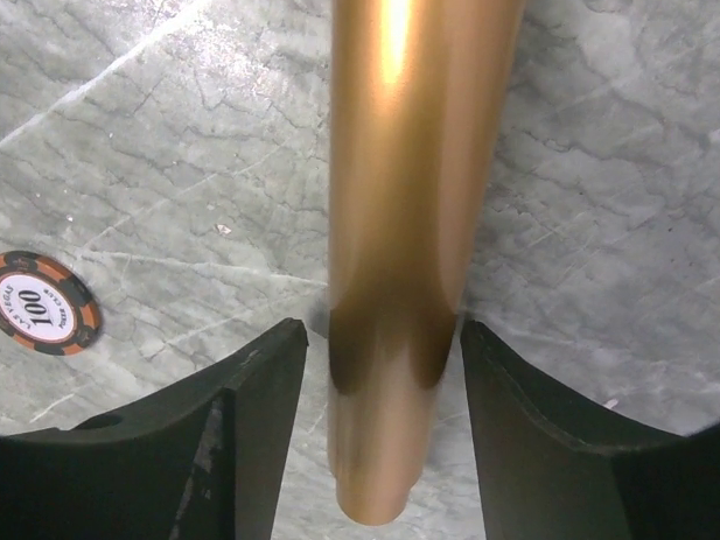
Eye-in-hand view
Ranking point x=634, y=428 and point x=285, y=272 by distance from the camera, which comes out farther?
point x=285, y=272

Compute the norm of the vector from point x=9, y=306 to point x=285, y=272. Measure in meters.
0.098

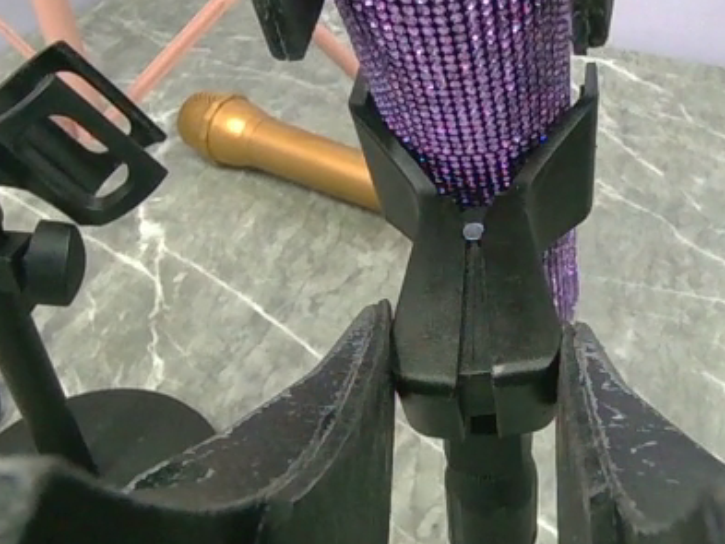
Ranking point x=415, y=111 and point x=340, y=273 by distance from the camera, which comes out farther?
point x=340, y=273

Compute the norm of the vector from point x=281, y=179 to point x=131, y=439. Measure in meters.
0.230

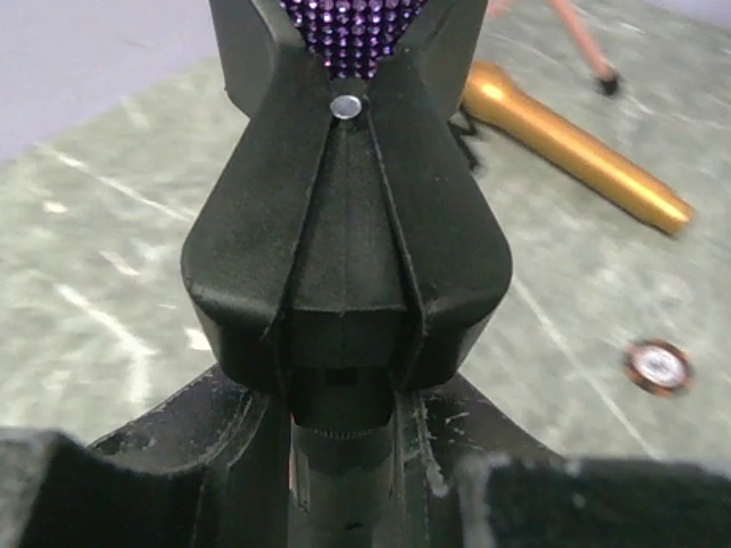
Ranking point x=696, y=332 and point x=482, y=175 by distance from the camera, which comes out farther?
point x=482, y=175

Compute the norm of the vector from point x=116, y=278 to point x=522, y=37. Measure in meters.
0.463

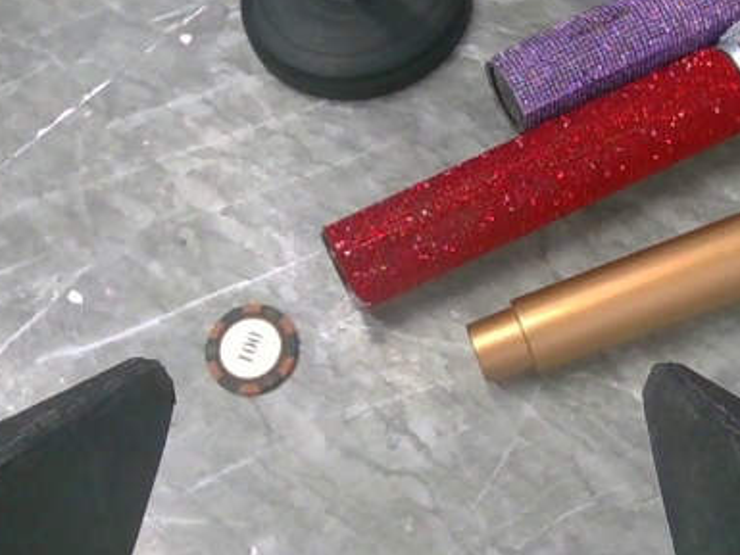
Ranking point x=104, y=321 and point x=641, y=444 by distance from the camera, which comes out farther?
point x=104, y=321

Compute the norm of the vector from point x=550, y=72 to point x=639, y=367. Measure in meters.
0.131

